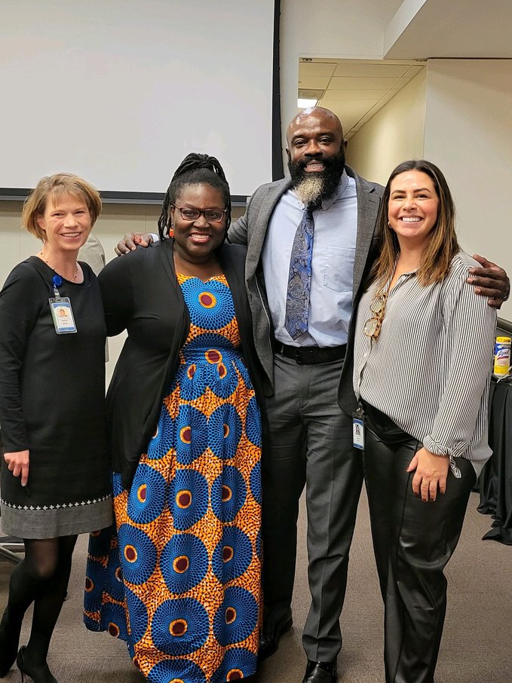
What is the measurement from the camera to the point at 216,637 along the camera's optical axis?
2188 mm

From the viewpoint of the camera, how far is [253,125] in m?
5.38

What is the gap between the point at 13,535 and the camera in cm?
208

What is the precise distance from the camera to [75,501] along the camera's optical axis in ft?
6.91

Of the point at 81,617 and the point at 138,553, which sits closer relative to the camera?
the point at 138,553

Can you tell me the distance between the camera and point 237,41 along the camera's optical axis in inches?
209

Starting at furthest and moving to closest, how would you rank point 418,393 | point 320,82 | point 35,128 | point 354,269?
point 320,82
point 35,128
point 354,269
point 418,393

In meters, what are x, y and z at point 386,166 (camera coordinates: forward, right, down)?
(7.16, 1.29, -1.74)

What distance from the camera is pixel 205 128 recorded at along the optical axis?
17.6ft

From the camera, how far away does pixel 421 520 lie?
1.86 meters

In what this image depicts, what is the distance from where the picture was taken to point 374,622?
9.27ft

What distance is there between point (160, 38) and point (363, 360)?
4110 mm

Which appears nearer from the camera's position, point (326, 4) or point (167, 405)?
point (167, 405)

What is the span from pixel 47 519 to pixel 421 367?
1126 mm

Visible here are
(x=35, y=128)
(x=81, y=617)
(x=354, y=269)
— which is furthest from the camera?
(x=35, y=128)

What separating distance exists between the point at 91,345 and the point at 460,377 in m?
1.03

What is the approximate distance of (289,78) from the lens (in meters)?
5.56

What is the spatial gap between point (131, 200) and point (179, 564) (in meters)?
3.71

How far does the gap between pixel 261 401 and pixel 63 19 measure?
4.07 meters

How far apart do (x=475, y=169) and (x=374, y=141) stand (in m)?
2.51

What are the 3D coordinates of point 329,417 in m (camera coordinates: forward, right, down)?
(2.27, 0.23, 0.23)

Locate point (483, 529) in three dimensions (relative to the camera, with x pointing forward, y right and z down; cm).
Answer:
(386, 120, 99)
